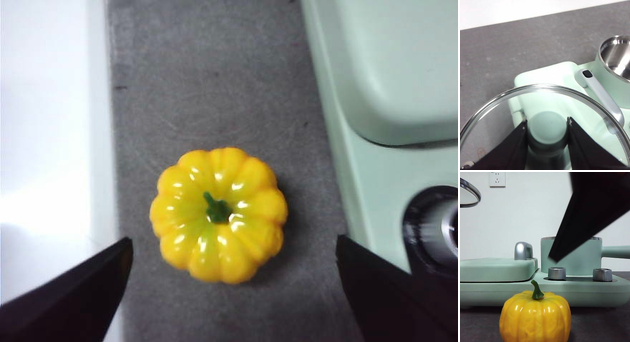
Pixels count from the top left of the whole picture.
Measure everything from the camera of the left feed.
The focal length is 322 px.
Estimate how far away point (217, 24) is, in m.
0.26
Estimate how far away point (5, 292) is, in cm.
20.8
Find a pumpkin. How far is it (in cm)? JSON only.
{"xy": [218, 214], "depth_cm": 16.7}
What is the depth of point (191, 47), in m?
0.25
